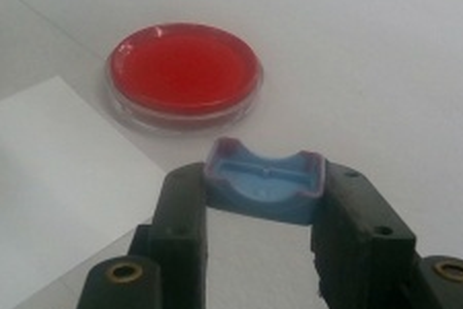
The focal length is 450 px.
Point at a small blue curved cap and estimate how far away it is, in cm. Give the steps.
Location: (262, 188)
Edges: (204, 170), (321, 191)
Size in pixels = sqrt((321 - 204)^2 + (191 - 170)^2) = 119 px
Real size ≈ 2.2 cm
Depth = focal length * real size / size in pixels = 450 * 2.2 / 119 = 8.3 cm
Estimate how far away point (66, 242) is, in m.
0.168
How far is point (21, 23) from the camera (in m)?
0.267
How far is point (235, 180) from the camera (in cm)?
8.1
